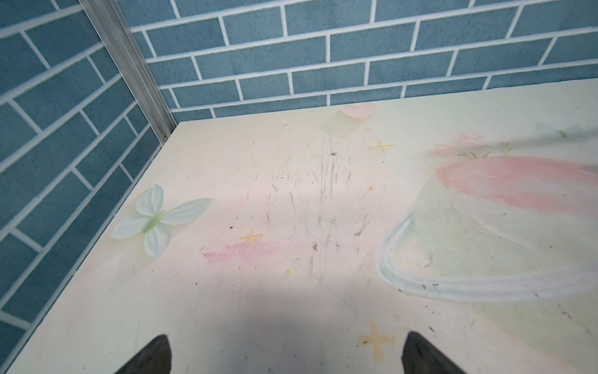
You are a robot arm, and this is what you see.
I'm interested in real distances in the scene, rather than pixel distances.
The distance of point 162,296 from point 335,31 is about 39 centimetres.
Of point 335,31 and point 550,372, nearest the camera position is point 550,372.
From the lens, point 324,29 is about 37 centimetres away.
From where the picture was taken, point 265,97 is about 43 centimetres away.
